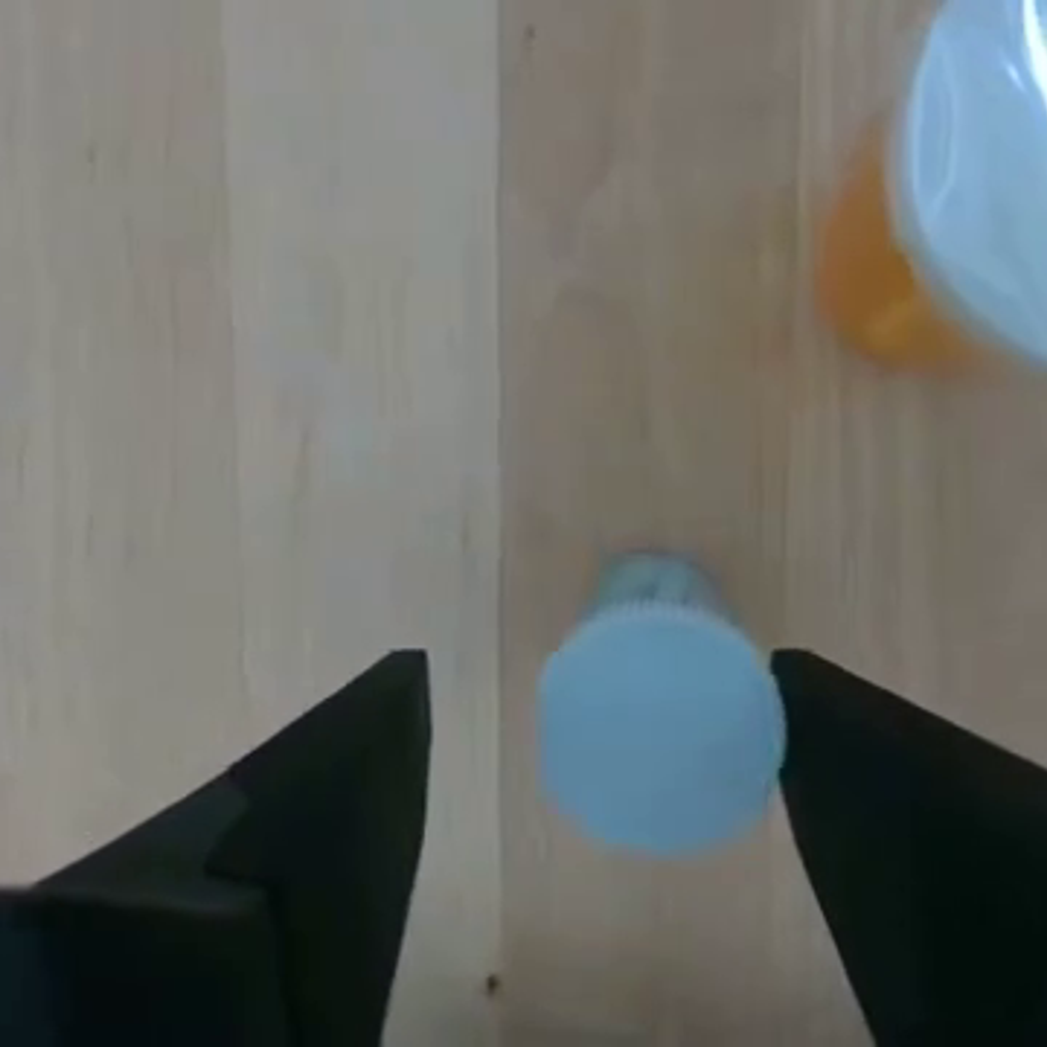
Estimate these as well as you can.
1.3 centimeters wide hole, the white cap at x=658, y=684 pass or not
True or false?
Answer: False.
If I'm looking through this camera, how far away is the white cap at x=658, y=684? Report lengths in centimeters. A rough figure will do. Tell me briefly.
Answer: Around 10 centimeters.
